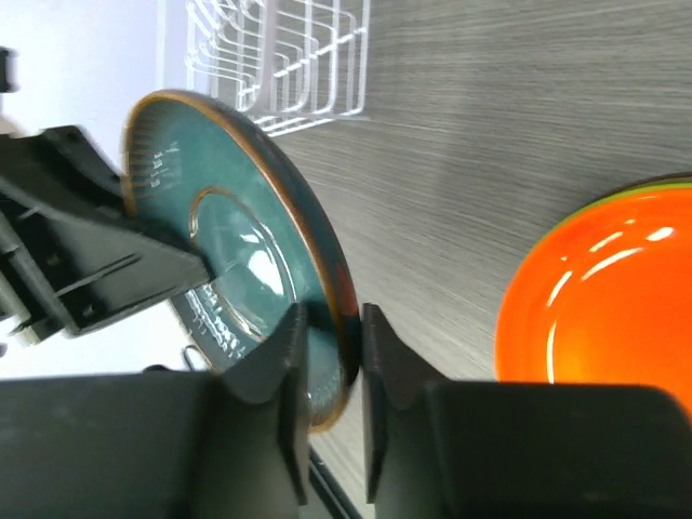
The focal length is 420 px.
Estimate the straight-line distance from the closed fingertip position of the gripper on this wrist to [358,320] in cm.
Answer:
2.3

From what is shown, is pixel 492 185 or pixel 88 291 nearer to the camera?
pixel 88 291

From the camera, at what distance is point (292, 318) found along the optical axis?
0.123m

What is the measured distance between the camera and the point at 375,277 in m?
0.356

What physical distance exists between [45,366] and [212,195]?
0.796 meters

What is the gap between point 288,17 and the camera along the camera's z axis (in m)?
0.480

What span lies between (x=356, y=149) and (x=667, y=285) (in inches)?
10.29

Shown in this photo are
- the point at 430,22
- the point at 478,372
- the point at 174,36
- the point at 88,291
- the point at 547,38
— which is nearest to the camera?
the point at 88,291

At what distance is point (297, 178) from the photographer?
0.124 meters

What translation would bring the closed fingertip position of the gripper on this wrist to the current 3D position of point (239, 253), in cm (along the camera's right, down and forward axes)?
(-4.4, -2.0, 3.3)

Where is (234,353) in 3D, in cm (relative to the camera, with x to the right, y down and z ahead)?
(-5.5, 4.5, 20.4)

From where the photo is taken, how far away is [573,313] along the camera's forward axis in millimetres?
207

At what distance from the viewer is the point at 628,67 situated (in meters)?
0.200

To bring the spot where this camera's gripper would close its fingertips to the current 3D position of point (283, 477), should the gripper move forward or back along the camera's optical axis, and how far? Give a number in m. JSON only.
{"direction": "back", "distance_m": 0.083}

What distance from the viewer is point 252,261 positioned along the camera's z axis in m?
0.178

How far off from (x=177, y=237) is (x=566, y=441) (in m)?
0.194

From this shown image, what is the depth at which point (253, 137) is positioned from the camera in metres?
0.127

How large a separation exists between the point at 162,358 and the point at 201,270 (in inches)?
31.07

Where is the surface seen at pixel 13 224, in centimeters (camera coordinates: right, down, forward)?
(-15.2, -1.6, 19.0)

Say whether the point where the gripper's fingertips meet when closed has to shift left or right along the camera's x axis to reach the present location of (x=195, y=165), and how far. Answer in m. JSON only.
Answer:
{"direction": "left", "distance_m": 0.060}

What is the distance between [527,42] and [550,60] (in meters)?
0.021

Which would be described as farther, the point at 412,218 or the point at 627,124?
the point at 412,218

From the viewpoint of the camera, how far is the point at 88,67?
631 millimetres

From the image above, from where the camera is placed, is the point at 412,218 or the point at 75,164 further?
the point at 412,218

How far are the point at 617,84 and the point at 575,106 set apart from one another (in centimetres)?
2.1

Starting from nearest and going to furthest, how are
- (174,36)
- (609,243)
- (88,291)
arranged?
1. (609,243)
2. (88,291)
3. (174,36)

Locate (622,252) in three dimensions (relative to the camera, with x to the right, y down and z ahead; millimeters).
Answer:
(122, -3, 186)
